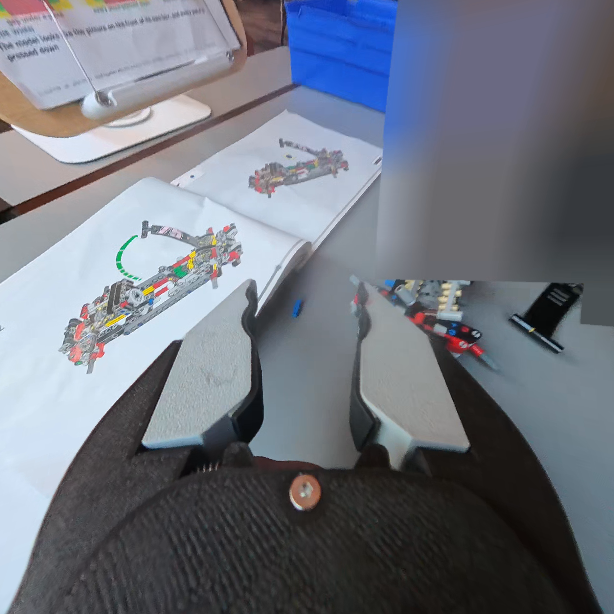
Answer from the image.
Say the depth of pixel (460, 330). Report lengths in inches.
~8 in
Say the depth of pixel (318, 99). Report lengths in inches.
~19 in
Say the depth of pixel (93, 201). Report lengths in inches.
~11 in
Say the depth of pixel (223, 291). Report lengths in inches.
~8 in
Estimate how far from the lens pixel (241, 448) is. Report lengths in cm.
~6 cm
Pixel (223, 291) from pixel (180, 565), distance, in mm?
~173 mm
